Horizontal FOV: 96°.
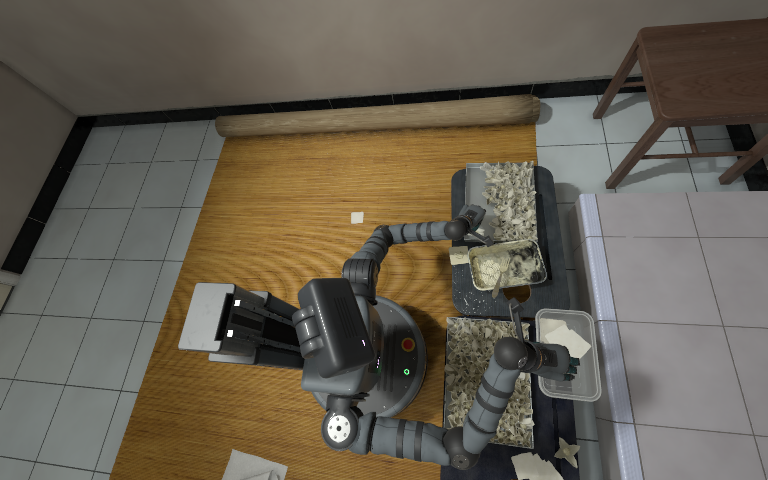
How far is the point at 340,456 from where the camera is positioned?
132.5 centimetres

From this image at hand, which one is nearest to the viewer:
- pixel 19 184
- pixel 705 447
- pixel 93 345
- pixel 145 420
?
pixel 705 447

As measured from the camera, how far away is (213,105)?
203.9cm

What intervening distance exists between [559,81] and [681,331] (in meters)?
1.211

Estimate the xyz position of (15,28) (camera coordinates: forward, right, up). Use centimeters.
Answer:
(165.4, -175.5, 100.7)

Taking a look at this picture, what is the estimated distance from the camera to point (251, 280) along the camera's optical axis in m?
1.675

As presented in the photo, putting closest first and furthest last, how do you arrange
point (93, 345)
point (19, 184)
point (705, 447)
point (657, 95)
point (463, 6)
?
point (705, 447)
point (657, 95)
point (463, 6)
point (93, 345)
point (19, 184)

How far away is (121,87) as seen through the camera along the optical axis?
1.962m

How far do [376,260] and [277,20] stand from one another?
122.7cm

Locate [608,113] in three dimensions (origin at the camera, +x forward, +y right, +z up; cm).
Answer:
(169.2, 109.4, 61.6)

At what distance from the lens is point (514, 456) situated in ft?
3.328

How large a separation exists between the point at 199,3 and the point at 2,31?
108.0 centimetres

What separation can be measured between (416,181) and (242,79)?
1.074 meters

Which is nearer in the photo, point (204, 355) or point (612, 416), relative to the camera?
point (612, 416)

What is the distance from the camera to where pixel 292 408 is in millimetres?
1421

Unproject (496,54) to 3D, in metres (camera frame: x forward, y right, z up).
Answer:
(1.584, 0.513, 0.846)

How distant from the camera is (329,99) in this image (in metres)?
1.912

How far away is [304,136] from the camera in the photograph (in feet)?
6.446

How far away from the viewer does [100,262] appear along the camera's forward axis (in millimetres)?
1876

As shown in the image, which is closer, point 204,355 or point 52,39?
point 204,355

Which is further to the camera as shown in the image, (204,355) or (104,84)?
(104,84)

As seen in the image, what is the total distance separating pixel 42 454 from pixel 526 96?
272.3 centimetres

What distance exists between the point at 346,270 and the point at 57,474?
5.536 ft
